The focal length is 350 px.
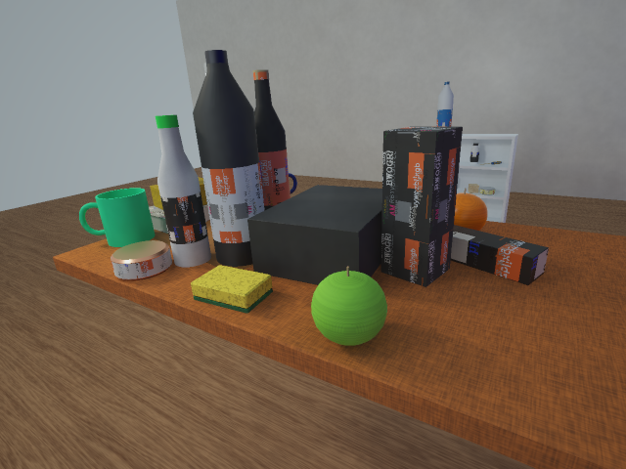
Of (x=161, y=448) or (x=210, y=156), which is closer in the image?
(x=210, y=156)

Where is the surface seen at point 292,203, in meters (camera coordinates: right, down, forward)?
(-0.032, -0.050, 0.567)

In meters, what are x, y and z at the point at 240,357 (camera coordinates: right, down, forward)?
(-0.297, 0.501, 1.435)

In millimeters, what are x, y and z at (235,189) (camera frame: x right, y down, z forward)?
(-114, -67, 516)

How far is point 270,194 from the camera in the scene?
72.8cm

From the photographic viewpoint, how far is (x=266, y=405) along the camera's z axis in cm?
119.8

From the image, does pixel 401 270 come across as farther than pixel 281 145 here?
No

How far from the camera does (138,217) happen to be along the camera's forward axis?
666 millimetres

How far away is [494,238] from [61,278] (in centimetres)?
253.8

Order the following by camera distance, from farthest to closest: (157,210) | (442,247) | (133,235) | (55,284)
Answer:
(55,284)
(157,210)
(133,235)
(442,247)

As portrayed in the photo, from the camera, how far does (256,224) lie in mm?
499

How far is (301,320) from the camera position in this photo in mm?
409

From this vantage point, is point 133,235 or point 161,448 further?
point 161,448

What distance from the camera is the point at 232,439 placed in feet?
3.549

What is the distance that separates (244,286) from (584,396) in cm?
35.0

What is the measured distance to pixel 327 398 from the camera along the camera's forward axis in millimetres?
1212

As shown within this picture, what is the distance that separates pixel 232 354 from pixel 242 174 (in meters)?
1.131

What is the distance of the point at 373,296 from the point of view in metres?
0.337

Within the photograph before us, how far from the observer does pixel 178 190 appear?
1.715 feet

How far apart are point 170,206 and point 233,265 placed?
0.426 ft

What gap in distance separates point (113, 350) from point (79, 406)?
12.12 inches

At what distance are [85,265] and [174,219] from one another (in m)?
0.198

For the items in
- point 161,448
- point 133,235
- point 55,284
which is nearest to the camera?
point 133,235
